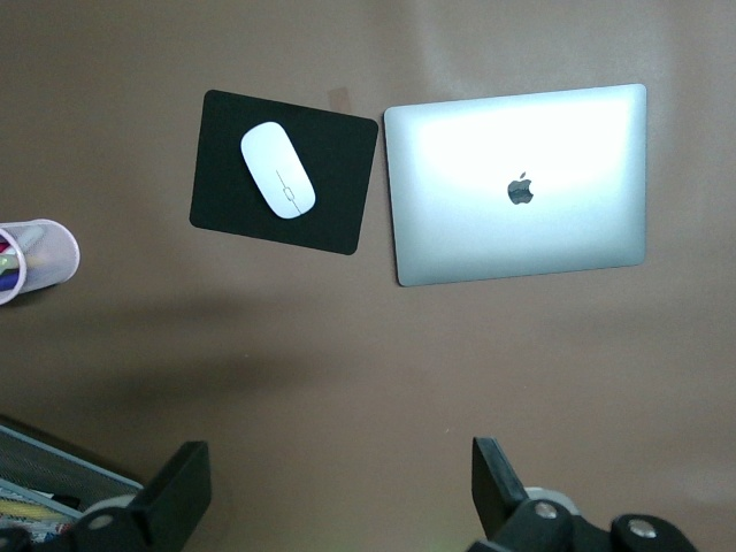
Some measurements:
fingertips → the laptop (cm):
44
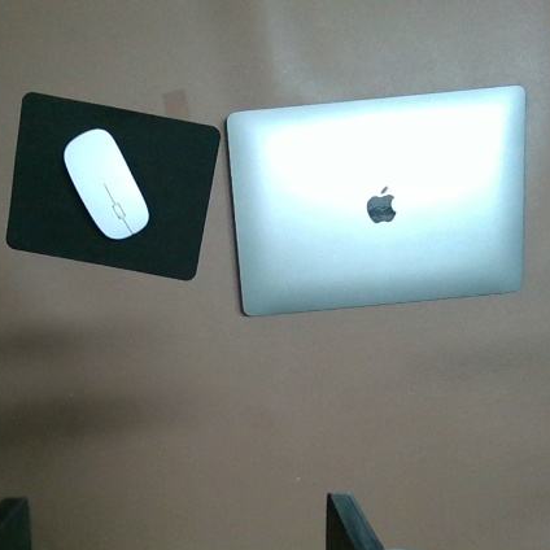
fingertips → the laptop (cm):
44
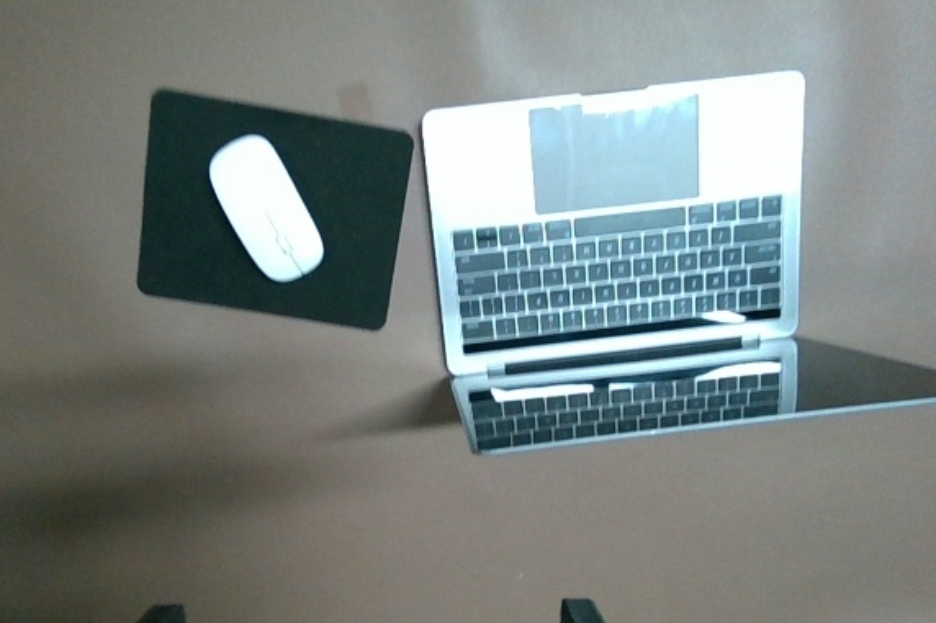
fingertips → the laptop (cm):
43
